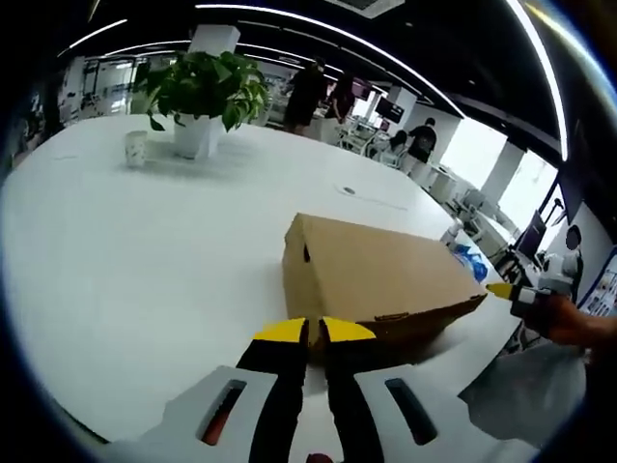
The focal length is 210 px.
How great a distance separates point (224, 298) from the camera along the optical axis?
22.7 cm

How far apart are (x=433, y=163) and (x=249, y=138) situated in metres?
4.865

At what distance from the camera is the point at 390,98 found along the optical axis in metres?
5.460

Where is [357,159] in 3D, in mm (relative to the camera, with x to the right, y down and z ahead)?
(270, -400, 1053)

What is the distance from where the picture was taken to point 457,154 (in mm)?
4241

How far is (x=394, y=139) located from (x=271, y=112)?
6.570 ft

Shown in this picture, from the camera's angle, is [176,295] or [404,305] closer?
[404,305]

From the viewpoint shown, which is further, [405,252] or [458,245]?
[458,245]

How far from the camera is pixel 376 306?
0.488 ft

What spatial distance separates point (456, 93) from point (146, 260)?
21.703 ft

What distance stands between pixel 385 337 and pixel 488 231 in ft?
8.055

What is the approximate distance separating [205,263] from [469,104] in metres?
6.587

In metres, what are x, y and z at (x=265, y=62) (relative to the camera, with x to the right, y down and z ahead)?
(-1.393, -5.138, 4.529)

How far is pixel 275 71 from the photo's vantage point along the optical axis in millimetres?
4805

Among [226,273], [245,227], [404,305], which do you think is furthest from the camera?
[245,227]

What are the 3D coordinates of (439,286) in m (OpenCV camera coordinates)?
(0.151, 0.064, 0.195)

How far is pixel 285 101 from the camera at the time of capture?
2506mm

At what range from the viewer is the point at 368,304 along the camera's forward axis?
0.149 m

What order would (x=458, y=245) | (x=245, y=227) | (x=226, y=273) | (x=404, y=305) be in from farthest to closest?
1. (x=458, y=245)
2. (x=245, y=227)
3. (x=226, y=273)
4. (x=404, y=305)

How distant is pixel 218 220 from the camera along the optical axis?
1.077ft

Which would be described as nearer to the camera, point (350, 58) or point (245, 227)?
point (245, 227)

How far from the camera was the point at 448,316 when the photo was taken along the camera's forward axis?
203mm

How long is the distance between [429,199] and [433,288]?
975mm
